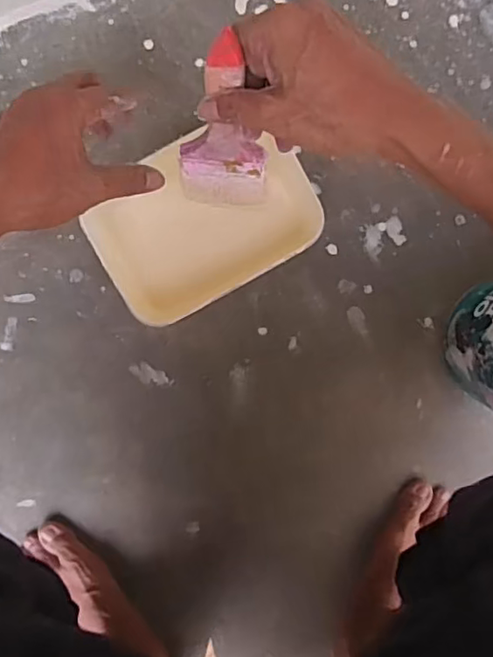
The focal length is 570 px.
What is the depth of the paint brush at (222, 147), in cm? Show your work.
Edge pixels: (227, 27), (226, 203)
Real span across the view ≈ 12.4 cm
Apparent span = sqrt((227 - 226)^2 + (203 - 27)^2) = 176 px
Depth = focal length * real span / apparent span = 570 * 12.4 / 176 = 40.2 cm
